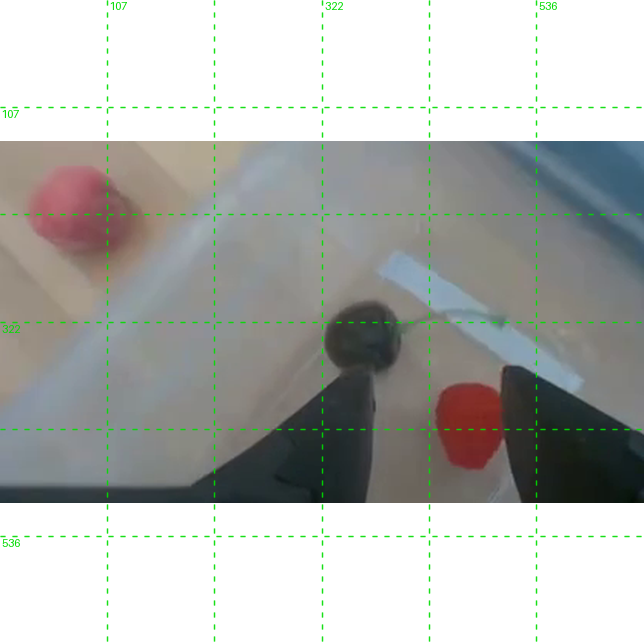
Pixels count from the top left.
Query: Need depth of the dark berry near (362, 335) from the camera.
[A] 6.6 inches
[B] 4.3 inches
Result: A
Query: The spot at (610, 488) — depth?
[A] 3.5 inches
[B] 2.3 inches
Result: B
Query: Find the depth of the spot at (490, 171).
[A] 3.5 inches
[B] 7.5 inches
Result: B
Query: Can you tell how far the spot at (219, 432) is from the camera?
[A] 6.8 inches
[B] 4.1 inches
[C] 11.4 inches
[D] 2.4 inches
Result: A
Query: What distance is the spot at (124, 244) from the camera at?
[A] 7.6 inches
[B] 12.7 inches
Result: A
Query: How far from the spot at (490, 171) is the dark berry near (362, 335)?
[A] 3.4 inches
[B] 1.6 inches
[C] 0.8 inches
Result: A
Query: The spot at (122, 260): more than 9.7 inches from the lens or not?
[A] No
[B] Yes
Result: A
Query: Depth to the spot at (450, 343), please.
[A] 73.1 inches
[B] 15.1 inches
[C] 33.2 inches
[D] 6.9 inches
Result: D
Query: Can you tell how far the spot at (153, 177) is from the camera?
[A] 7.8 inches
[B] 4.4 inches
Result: A
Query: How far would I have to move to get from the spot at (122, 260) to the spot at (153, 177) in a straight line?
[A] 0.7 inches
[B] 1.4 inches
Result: B
